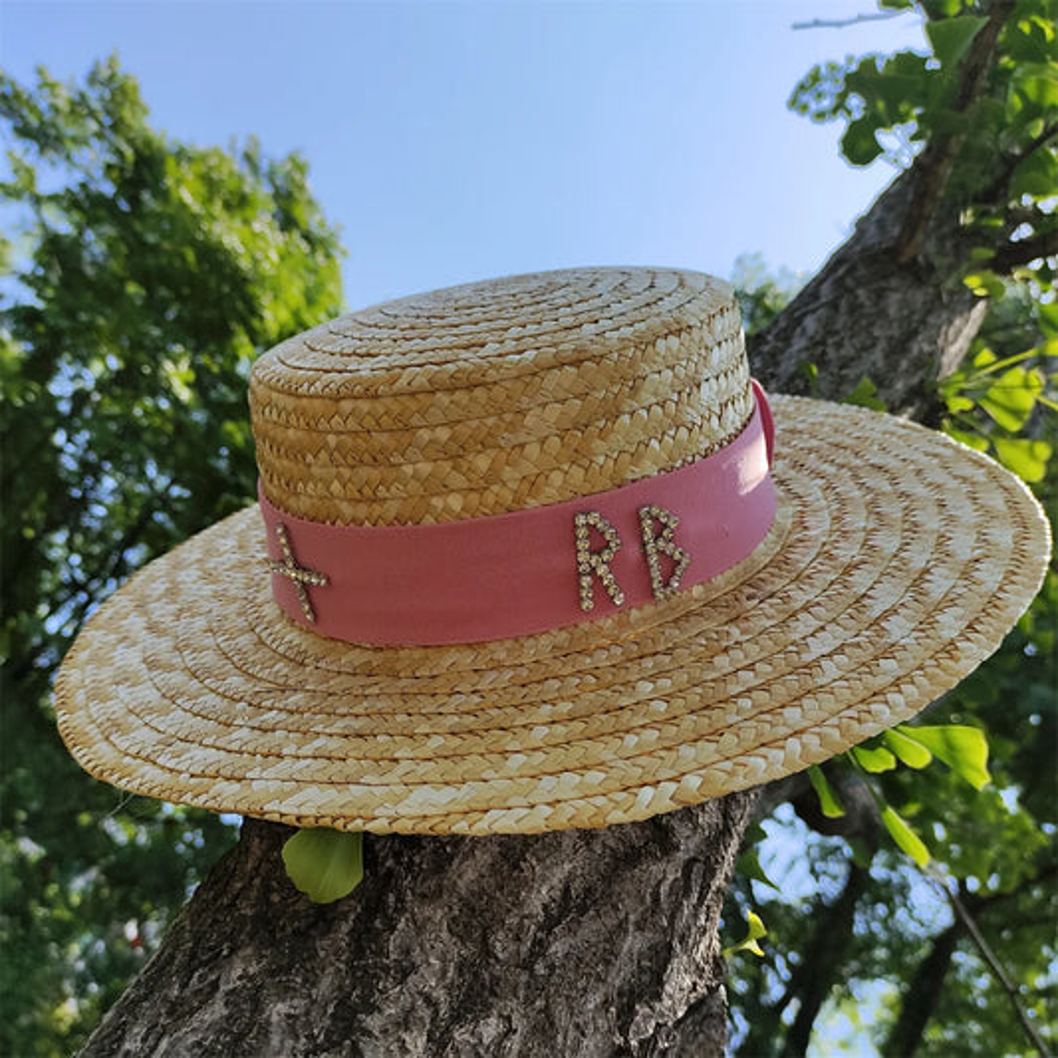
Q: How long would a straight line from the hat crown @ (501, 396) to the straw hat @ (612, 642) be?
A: 9.4 cm
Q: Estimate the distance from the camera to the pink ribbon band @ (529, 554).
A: 53.2 cm
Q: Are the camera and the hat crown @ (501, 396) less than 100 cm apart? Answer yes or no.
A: yes
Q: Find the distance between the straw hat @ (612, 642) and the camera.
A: 54.6 cm
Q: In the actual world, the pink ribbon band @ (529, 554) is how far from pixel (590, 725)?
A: 6.2 cm
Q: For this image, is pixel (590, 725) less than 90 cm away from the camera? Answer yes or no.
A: yes
